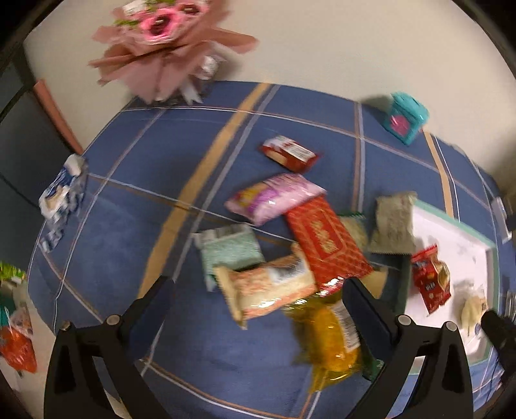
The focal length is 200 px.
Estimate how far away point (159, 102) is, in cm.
40.0
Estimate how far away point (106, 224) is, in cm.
26.0
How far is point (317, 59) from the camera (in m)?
0.323
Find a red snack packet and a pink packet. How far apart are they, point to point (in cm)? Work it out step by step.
Red snack packet: pixel (334, 256), depth: about 19.4 cm
Pink packet: pixel (269, 198), depth: about 21.3 cm
Gap in the image plane: about 9.1 cm
Depth gap = 21.3 - 19.4 = 1.9 cm
Total distance = sqrt(gap in the image plane^2 + depth gap^2) = sqrt(9.1^2 + 1.9^2) = 9.3 cm
